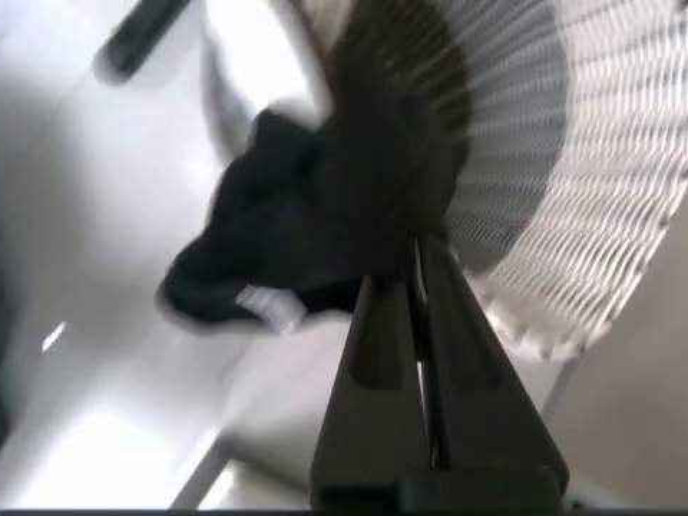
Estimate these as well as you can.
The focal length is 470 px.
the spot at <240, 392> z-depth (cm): 70.9
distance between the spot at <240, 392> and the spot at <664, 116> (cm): 63.1
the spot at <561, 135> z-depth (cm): 47.0
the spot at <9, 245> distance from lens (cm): 59.9
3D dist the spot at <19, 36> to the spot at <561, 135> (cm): 64.3
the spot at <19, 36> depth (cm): 57.7
